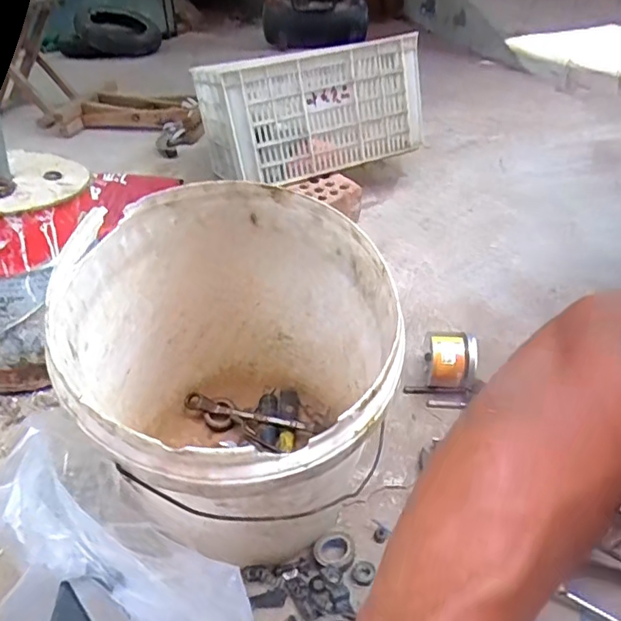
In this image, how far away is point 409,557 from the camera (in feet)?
0.681

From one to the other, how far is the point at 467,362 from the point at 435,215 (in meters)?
0.482

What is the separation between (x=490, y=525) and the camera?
207mm

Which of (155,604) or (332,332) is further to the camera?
(332,332)

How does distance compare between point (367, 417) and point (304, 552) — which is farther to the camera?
point (304, 552)

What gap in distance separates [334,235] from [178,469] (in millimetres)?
280

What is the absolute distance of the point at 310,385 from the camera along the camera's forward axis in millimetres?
769

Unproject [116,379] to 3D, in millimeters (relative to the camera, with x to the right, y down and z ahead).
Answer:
(-213, 76, 601)

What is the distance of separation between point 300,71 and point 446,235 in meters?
0.431

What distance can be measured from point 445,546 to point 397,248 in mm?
881

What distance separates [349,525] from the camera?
0.686 m

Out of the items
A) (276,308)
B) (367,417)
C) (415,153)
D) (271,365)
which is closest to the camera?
(367,417)

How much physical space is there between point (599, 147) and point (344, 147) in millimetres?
728

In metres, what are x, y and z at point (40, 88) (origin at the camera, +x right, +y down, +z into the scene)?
(-0.788, -0.649, 1.598)

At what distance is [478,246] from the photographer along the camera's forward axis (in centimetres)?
106.4

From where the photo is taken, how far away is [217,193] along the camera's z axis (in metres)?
0.581

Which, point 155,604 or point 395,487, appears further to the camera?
point 395,487

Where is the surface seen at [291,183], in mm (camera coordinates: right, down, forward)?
(-40, -259, 1113)

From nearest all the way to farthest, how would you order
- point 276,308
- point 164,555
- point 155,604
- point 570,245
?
point 155,604
point 164,555
point 276,308
point 570,245

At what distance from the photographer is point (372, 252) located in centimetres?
51.7

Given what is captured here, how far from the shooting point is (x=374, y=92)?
3.736ft

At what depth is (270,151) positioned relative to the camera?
1.089 meters

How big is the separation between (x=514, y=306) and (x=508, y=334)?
83mm
